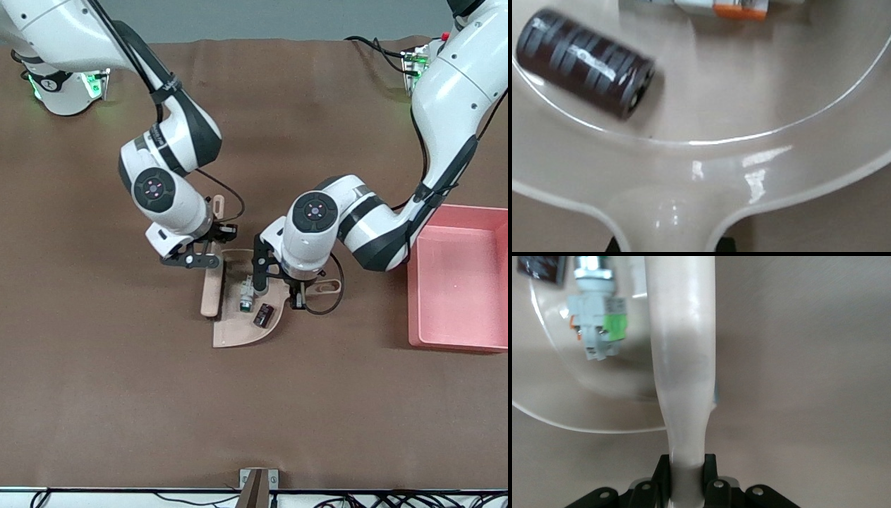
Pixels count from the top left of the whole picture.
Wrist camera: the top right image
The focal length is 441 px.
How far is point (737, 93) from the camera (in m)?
0.20
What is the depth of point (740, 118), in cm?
20.2
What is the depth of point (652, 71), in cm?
20.0
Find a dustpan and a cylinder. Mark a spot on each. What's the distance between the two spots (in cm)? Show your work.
Dustpan: at (865, 96), depth: about 19.0 cm
Cylinder: at (585, 62), depth: about 19.1 cm
Difference in the image plane: about 12.2 cm
Depth difference = 19.1 - 19.0 = 0.1 cm
Straight-line distance = sqrt(difference in the image plane^2 + depth difference^2) = sqrt(12.2^2 + 0.1^2) = 12.2 cm
